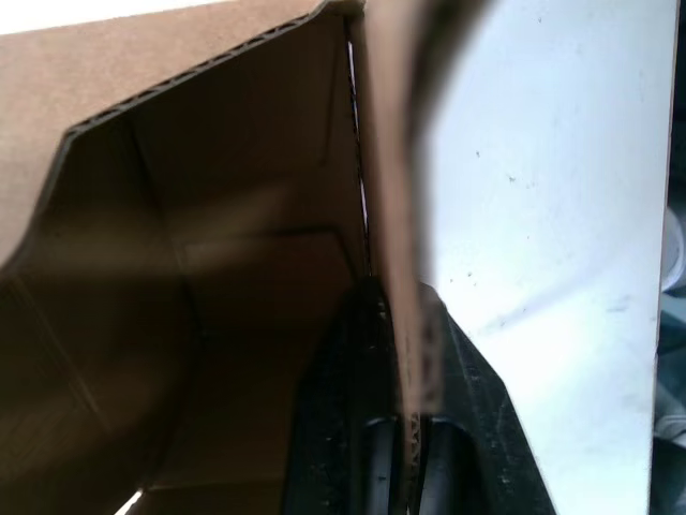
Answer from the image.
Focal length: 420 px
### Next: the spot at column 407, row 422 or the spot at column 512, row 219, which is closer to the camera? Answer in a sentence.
Measured from the camera, the closer of the spot at column 407, row 422 and the spot at column 512, row 219 is the spot at column 407, row 422.

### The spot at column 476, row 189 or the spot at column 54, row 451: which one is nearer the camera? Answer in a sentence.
Of the spot at column 476, row 189 and the spot at column 54, row 451, the one in front from the camera's view is the spot at column 54, row 451.

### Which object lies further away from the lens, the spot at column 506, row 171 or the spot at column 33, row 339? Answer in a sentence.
Checking the spot at column 506, row 171 against the spot at column 33, row 339, the farther from the camera turns out to be the spot at column 506, row 171.

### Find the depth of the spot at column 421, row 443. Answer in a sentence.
In camera coordinates, the spot at column 421, row 443 has a depth of 6.2 centimeters.

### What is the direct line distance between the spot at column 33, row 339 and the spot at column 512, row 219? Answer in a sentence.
The spot at column 512, row 219 lies at a distance from the spot at column 33, row 339 of about 18.4 centimeters.

